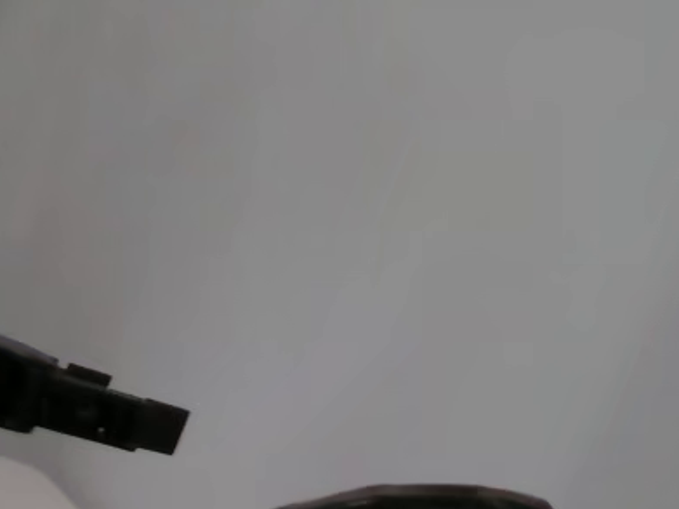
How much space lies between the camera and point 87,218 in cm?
83.3

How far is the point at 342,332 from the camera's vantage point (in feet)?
2.04

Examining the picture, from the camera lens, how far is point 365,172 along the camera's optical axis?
0.64m

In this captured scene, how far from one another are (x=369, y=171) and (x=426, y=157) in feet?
0.15

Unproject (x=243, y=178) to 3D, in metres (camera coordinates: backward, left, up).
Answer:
(-0.718, 0.064, 0.052)

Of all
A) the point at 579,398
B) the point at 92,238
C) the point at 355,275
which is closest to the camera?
the point at 579,398

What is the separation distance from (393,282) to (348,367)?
56 millimetres

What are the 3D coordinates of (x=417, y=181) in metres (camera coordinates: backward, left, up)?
(-0.609, -0.045, 0.042)

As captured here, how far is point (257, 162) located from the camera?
2.335ft

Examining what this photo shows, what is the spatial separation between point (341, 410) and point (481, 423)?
0.10m

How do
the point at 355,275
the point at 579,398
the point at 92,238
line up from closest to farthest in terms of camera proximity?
the point at 579,398 < the point at 355,275 < the point at 92,238

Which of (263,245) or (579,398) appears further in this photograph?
(263,245)

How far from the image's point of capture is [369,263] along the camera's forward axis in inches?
24.43

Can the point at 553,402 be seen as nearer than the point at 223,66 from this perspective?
Yes

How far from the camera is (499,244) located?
55.7cm

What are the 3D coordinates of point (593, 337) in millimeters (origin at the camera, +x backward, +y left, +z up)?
(-504, -123, -41)

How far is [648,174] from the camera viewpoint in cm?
50.3

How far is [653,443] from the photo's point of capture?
46.9cm

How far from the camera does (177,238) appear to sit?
75.3 cm

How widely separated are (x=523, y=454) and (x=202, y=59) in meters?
0.41

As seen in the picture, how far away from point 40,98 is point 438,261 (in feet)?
1.58

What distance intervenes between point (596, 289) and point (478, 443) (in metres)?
0.10
